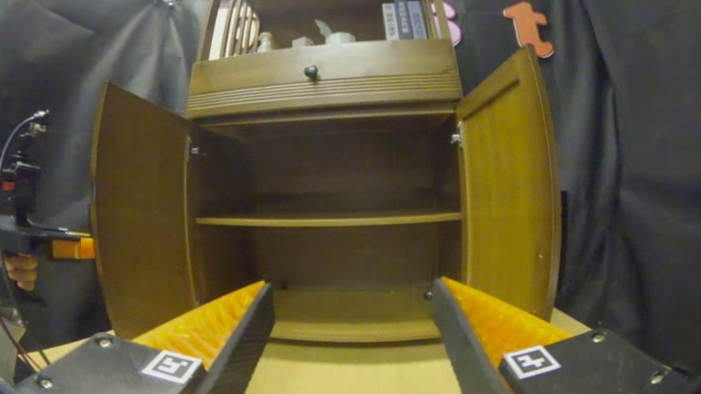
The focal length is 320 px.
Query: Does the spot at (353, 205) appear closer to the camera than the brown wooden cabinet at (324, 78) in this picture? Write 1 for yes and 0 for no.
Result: 0
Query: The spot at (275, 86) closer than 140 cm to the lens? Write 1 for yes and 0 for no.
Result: 1
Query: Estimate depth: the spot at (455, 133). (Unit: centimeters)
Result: 61.7 cm
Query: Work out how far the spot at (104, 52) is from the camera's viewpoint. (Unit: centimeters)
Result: 77.7 cm
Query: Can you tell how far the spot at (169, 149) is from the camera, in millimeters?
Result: 549 mm
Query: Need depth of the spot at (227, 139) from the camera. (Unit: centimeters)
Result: 79.8 cm
